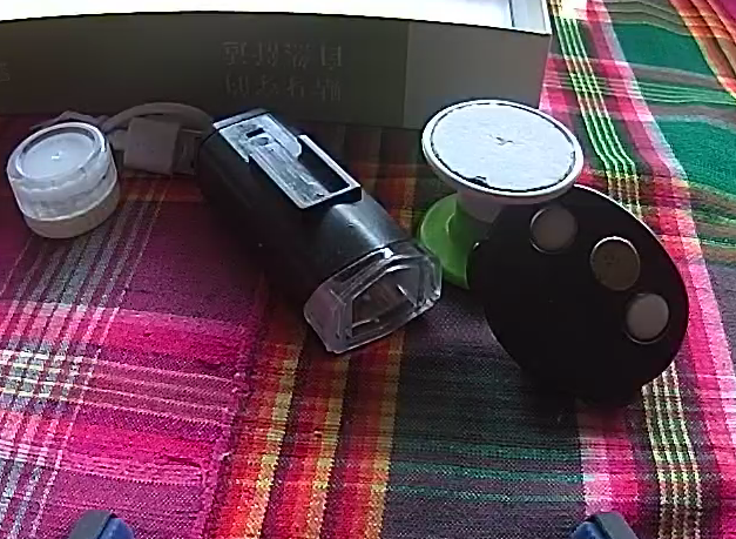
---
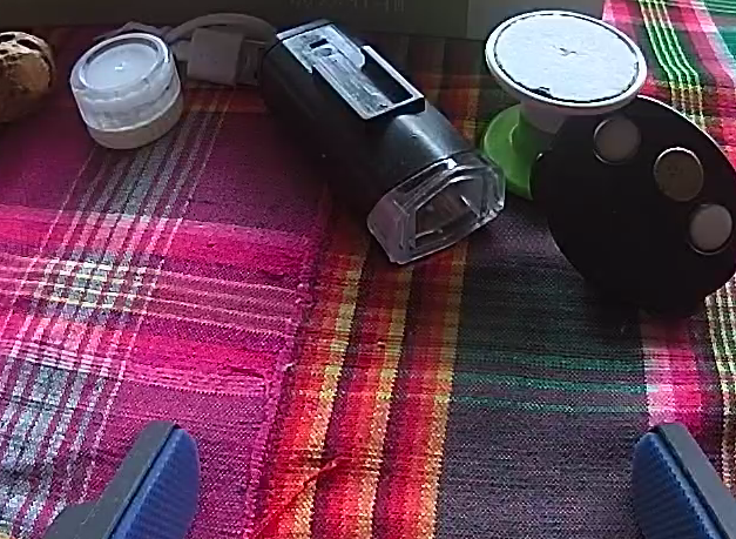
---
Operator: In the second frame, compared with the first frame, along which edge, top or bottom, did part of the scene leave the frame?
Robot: top
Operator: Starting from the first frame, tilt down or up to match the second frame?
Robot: down
